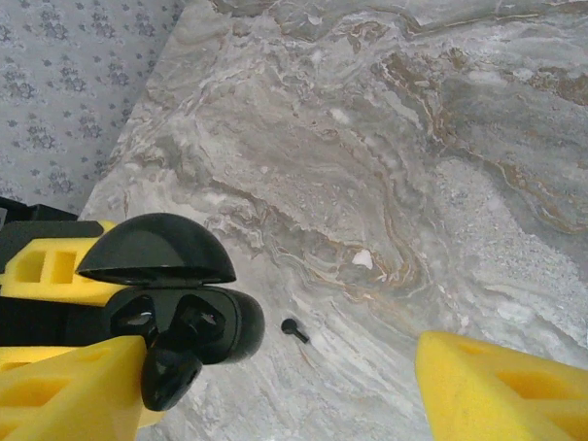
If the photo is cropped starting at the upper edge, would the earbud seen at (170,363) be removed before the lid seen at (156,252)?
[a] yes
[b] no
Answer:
b
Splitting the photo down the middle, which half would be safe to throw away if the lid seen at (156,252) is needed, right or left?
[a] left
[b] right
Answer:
b
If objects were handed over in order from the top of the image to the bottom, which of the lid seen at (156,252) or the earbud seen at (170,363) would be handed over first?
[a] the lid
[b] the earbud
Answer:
a
